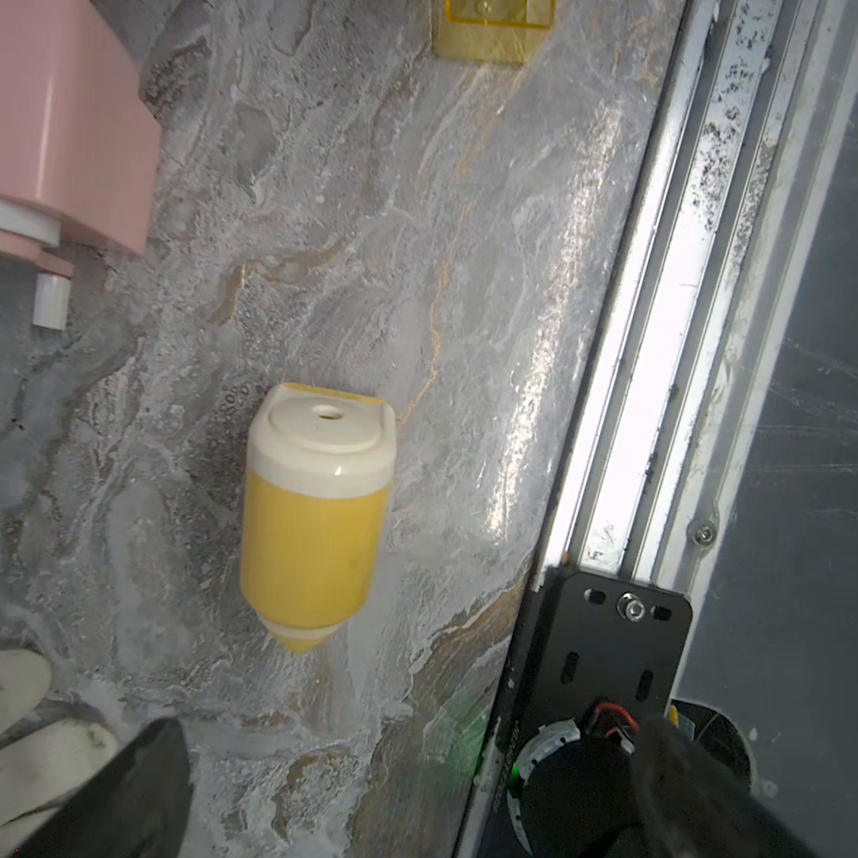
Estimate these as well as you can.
In the end effector's own frame, reaching the yellow cylindrical sharpener near column 322, row 444 takes a move of 1.1 inches left, 0.7 inches up and 3.1 inches forward.
